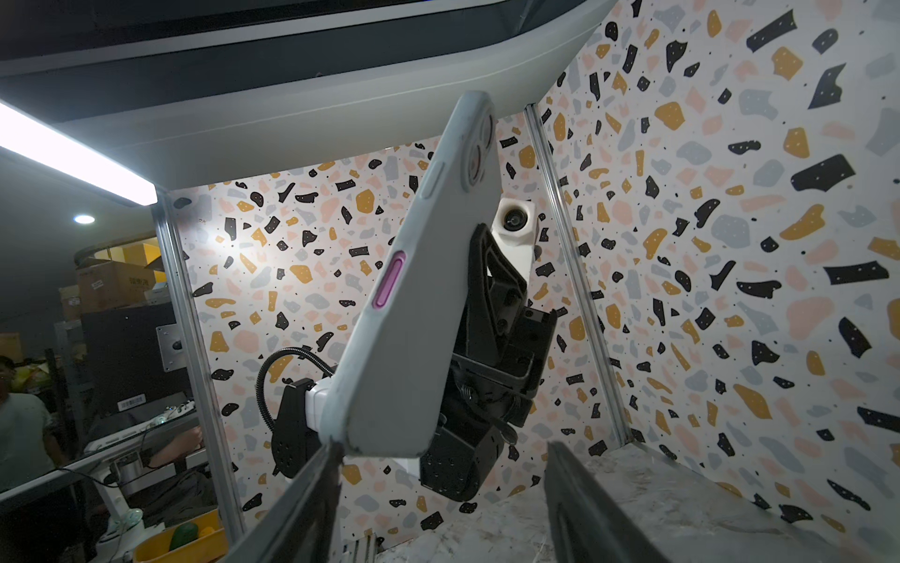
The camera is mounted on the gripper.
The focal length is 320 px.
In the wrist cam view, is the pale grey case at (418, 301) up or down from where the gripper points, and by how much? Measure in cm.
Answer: up: 2.5
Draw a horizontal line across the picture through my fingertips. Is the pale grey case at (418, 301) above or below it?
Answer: above
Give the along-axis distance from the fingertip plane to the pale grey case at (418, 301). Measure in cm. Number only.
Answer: 4.3
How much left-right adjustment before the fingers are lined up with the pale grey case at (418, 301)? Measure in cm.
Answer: left: 0.8
